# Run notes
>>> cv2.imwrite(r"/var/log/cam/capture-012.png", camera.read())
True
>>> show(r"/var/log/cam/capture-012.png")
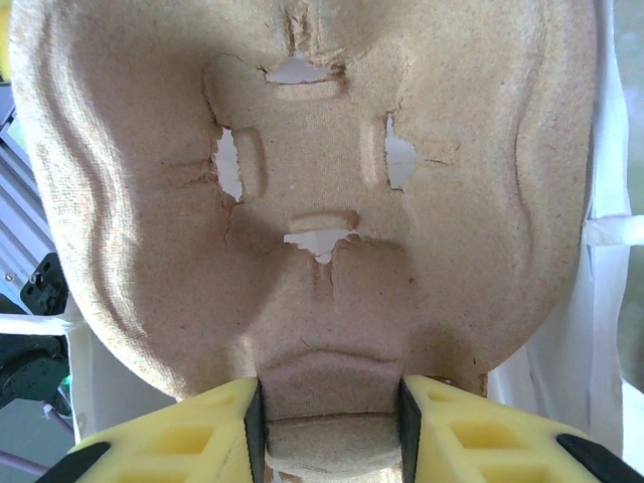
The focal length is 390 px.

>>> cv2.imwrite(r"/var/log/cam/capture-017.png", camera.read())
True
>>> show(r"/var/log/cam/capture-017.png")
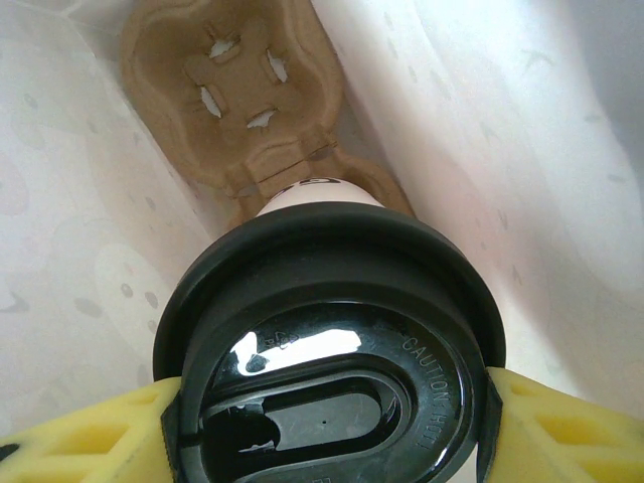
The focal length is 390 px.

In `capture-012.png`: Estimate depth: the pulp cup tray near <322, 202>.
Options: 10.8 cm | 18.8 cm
10.8 cm
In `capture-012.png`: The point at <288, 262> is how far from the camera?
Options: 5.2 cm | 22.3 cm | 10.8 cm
10.8 cm
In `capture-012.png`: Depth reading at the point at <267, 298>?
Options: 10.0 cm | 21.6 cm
10.0 cm
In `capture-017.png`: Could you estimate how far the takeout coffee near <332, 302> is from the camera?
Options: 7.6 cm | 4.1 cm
7.6 cm
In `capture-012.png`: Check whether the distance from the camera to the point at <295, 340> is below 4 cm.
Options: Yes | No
No
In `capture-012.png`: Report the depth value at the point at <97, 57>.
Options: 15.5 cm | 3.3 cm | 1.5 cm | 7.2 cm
7.2 cm
